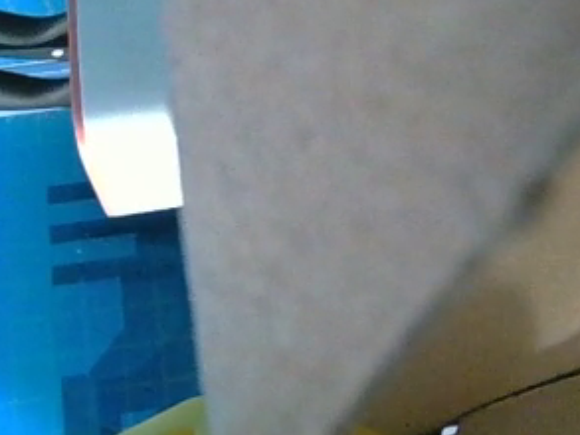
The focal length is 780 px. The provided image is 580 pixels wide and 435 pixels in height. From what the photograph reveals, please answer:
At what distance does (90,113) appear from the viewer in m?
0.393

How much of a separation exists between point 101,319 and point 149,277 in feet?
0.196

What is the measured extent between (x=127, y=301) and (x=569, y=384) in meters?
0.615

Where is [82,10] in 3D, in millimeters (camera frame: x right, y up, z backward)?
(-114, 113, -410)

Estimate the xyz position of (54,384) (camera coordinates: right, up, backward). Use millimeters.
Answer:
(-219, -155, -720)

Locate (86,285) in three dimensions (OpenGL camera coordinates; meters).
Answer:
(-0.199, -0.066, -0.753)

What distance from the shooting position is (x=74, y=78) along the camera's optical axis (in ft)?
1.302

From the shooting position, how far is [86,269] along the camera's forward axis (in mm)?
757

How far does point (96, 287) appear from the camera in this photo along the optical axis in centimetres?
75.2

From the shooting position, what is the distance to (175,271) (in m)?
0.763

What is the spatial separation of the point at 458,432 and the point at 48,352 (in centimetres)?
62.2

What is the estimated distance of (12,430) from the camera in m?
0.705

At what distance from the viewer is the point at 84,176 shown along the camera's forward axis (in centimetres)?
78.8

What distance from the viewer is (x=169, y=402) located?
72.3 centimetres

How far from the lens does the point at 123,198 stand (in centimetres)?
45.8
